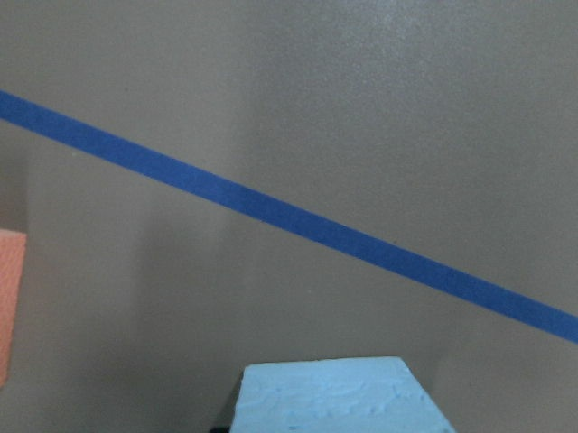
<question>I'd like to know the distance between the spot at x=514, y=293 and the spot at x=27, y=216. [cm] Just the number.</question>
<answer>19.1</answer>
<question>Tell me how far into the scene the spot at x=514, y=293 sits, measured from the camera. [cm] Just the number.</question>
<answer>16.5</answer>
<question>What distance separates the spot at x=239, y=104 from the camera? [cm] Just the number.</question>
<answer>15.7</answer>
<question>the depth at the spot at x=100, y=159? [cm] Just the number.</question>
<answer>15.7</answer>
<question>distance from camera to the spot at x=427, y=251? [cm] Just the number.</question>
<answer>16.3</answer>
